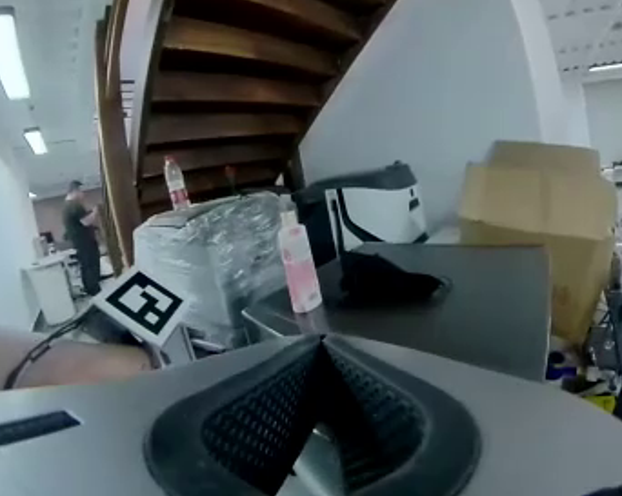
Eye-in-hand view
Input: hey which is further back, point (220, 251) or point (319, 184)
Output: Point (319, 184).
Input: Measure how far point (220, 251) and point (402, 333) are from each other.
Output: Roughly 0.656 m.
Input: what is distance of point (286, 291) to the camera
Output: Roughly 0.724 m.
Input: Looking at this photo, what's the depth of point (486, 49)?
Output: Roughly 1.055 m.
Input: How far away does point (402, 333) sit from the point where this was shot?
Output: Roughly 0.443 m.
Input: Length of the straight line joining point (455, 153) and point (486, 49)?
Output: Roughly 0.613 m.
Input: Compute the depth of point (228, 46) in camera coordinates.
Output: Roughly 1.033 m.
